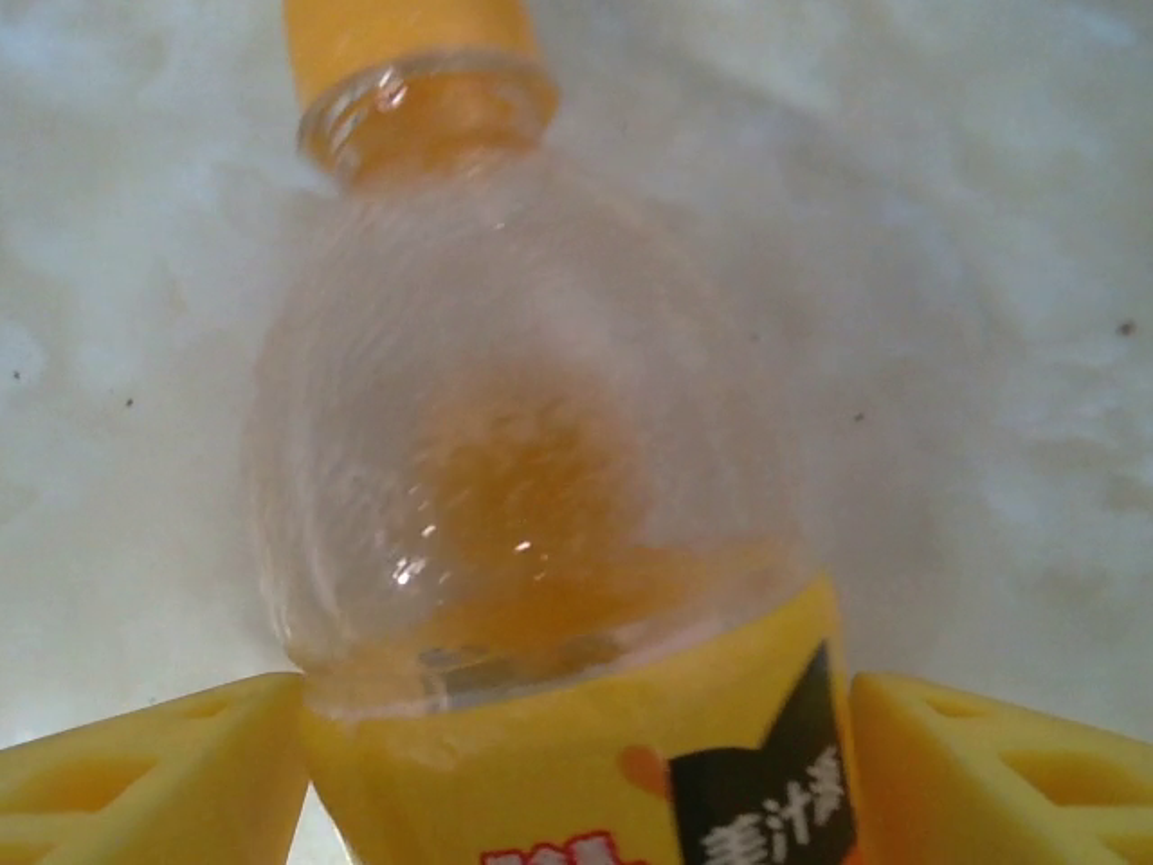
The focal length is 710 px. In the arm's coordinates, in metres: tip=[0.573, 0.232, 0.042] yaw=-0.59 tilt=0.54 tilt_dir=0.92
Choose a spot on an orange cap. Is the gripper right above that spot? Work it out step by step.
Orange cap: at (337, 36)
Spot straight below the gripper: (581, 707)
Gap right in the image ~ -0.037 m
Gap up in the image ~ 0.098 m
Image right, in the arm's axes = (cos(yaw), sin(yaw)) = (cos(-0.59), sin(-0.59)) = (0.831, -0.556)
Image up, in the arm's axes = (-sin(yaw), cos(yaw)) = (0.556, 0.831)
Move = gap right * image right + gap up * image up = -0.037 * (0.831, -0.556) + 0.098 * (0.556, 0.831) = (0.024, 0.102) m
Goal = tip + move = (0.573, 0.232) + (0.024, 0.102) = (0.597, 0.334) m
Length of the move = sqrt(0.024**2 + 0.102**2) = 0.105 m
Lined up (within 0.02 m)? 0.105 >= 0.02, so no
